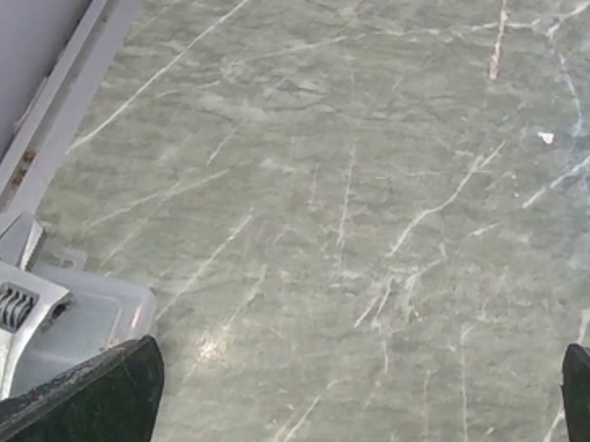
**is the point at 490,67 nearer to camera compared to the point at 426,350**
nope

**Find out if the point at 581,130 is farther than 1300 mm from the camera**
nope

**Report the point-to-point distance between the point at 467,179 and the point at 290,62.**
about 163 mm

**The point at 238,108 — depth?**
about 519 mm

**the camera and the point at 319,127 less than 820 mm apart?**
yep

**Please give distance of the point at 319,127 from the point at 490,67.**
about 149 mm

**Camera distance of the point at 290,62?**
about 544 mm

